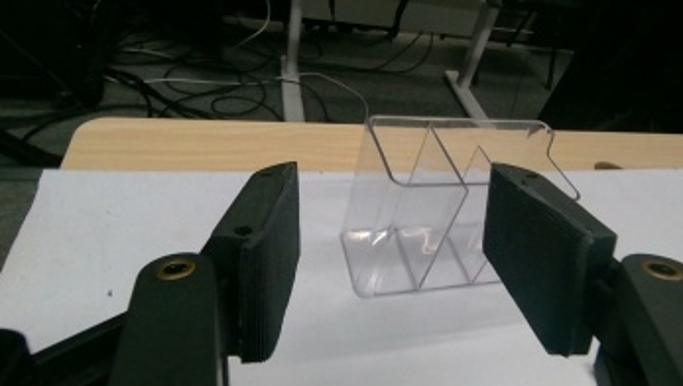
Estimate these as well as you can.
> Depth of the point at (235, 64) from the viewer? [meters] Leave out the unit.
1.731
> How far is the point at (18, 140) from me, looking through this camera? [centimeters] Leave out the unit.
113.6
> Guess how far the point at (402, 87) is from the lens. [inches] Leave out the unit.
70.7
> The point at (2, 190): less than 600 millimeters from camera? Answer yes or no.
no
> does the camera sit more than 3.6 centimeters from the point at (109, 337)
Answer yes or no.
yes
